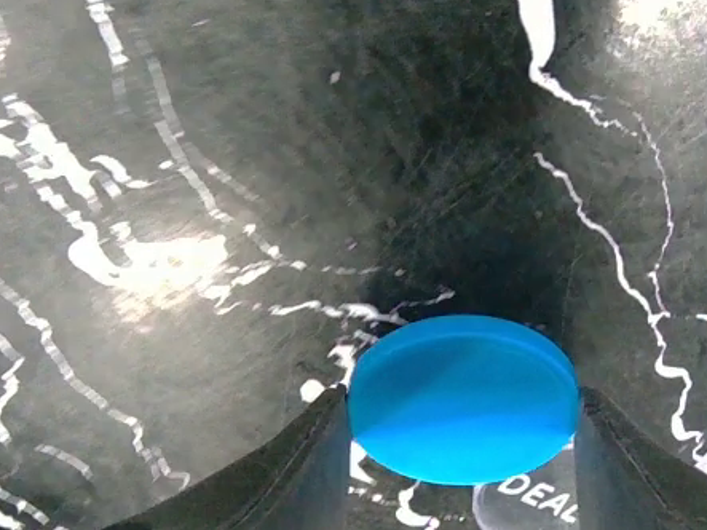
more distant of the point at (67, 390) / the point at (570, 147)	the point at (67, 390)
depth to the point at (71, 478)	19.8 centimeters
depth of the point at (667, 253)	13.2 centimeters
the point at (454, 21) → the point at (570, 147) length	3.0 centimeters
the point at (454, 21) camera distance	11.3 centimeters
distance camera to the point at (63, 500)	20.5 centimeters
depth at the point at (158, 256)	14.9 centimeters
